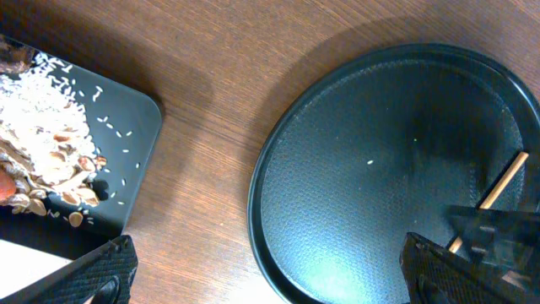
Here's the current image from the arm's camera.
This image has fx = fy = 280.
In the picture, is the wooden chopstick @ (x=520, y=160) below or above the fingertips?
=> Above
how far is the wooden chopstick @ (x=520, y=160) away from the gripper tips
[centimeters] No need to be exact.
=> About 39 cm
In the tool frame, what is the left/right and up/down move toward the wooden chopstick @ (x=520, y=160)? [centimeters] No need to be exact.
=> Right 30 cm / down 8 cm
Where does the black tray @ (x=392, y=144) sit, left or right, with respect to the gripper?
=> Right
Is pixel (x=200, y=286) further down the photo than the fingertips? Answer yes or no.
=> Yes
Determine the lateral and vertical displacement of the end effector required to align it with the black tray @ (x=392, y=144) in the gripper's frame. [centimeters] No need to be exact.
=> Right 14 cm / down 6 cm
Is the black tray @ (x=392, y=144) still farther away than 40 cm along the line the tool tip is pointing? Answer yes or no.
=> No
